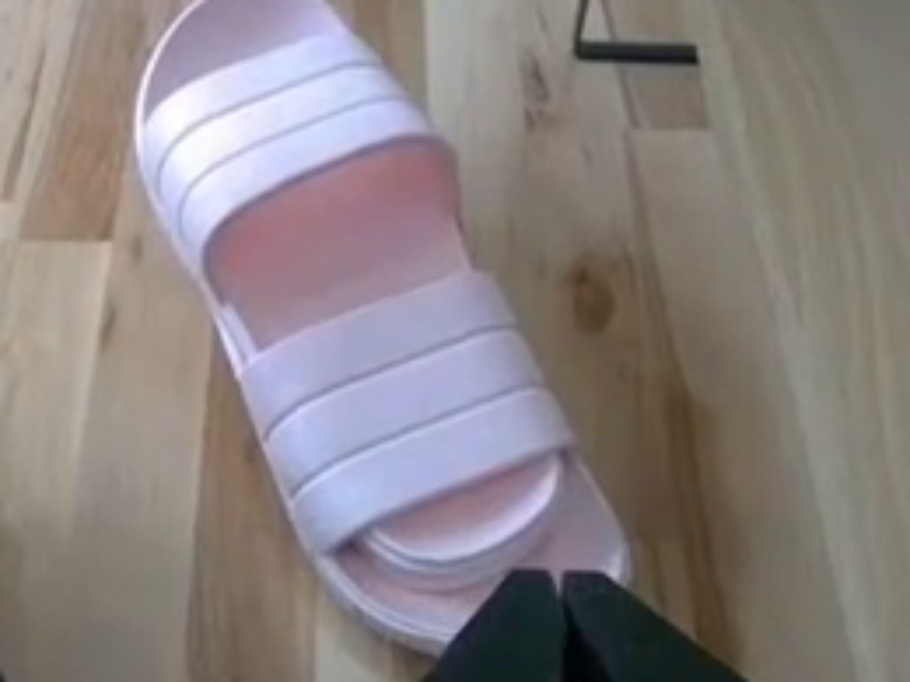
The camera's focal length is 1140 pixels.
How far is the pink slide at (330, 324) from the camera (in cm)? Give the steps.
Real size: about 8.9 cm
Endpoints: (235, 367), (468, 263)
Size in the image = sqrt((468 - 235)^2 + (367 - 263)^2) = 255 px
Depth = focal length * real size / size in the image = 1140 * 8.9 / 255 = 39.8 cm
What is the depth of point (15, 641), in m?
0.377
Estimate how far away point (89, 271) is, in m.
0.462
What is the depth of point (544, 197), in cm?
50.2
